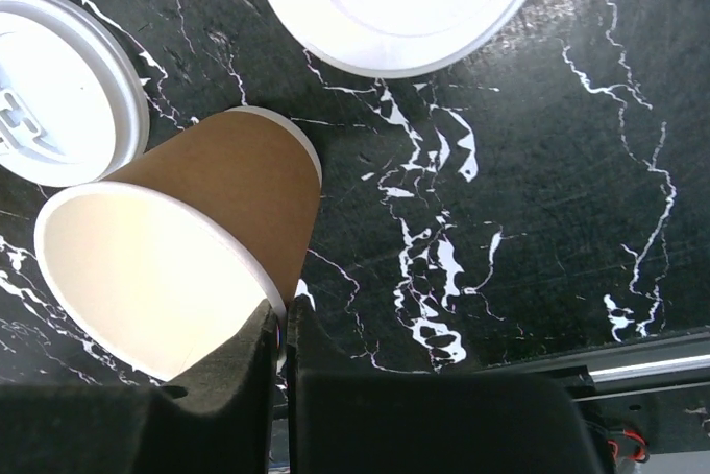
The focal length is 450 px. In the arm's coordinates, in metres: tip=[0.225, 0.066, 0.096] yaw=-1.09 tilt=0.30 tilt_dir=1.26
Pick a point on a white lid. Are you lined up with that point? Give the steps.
White lid: at (46, 94)
Where the gripper would land: (326, 182)
Gap right in the image ~ -0.123 m
Gap up in the image ~ 0.039 m
Image right, in the arm's axes = (cos(yaw), sin(yaw)) = (cos(-1.09), sin(-1.09)) = (0.462, -0.887)
Image up, in the arm's axes = (-sin(yaw), cos(yaw)) = (0.887, 0.462)
Move = gap right * image right + gap up * image up = -0.123 * (0.462, -0.887) + 0.039 * (0.887, 0.462) = (-0.022, 0.127) m
New position = tip + move = (0.225, 0.066) + (-0.022, 0.127) = (0.203, 0.193) m
Distance to move = sqrt((-0.022)**2 + 0.127**2) = 0.129 m
Lined up (within 0.02 m)? 0.129 >= 0.02, so no
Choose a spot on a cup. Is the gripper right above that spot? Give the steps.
Cup: at (171, 242)
Where the gripper would land: (326, 182)
Gap right in the image ~ -0.050 m
Gap up in the image ~ 0.001 m
Image right, in the arm's axes = (cos(yaw), sin(yaw)) = (cos(-1.09), sin(-1.09)) = (0.462, -0.887)
Image up, in the arm's axes = (-sin(yaw), cos(yaw)) = (0.887, 0.462)
Move = gap right * image right + gap up * image up = -0.050 * (0.462, -0.887) + 0.001 * (0.887, 0.462) = (-0.022, 0.045) m
New position = tip + move = (0.225, 0.066) + (-0.022, 0.045) = (0.203, 0.111) m
Distance to move = sqrt((-0.022)**2 + 0.045**2) = 0.050 m
Lined up (within 0.02 m)? 0.050 >= 0.02, so no
